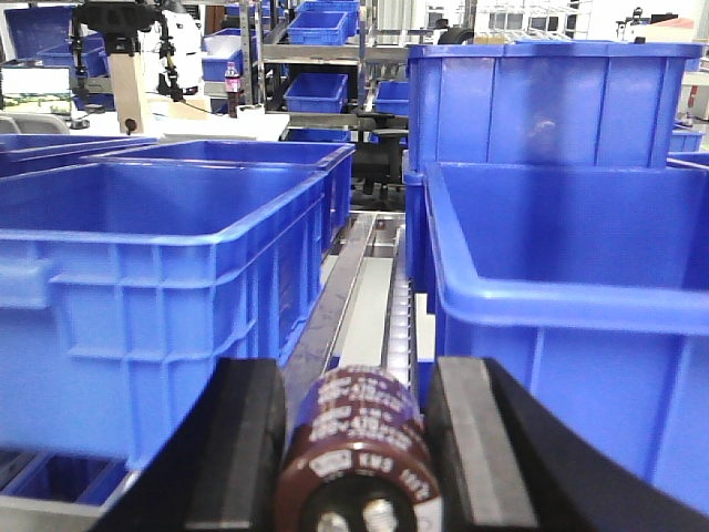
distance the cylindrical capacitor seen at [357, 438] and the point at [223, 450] around 2.5 centimeters
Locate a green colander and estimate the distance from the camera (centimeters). I can't answer that: there isn't a green colander in the photo.
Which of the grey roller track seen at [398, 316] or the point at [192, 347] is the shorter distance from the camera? the point at [192, 347]
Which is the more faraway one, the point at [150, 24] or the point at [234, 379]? the point at [150, 24]
